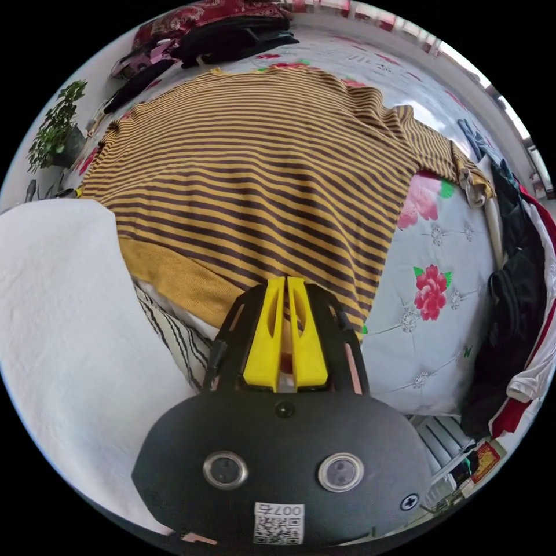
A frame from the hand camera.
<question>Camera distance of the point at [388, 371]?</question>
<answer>About 20.5 cm</answer>
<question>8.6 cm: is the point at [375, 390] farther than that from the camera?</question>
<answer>Yes</answer>
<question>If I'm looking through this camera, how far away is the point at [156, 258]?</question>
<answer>About 19.7 cm</answer>
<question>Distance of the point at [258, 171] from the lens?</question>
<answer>About 19.5 cm</answer>
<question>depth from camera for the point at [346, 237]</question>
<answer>About 19.7 cm</answer>
